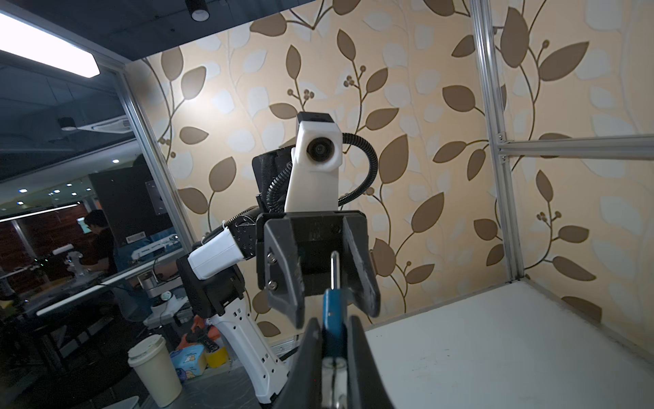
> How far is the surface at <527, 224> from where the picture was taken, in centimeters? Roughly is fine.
73 centimeters
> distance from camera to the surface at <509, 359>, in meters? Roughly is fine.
0.55 meters
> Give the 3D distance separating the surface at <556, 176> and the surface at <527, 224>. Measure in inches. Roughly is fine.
8 inches
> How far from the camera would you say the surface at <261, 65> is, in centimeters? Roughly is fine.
68 centimeters
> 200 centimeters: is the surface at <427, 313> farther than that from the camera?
Nope
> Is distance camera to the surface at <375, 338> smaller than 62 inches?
Yep
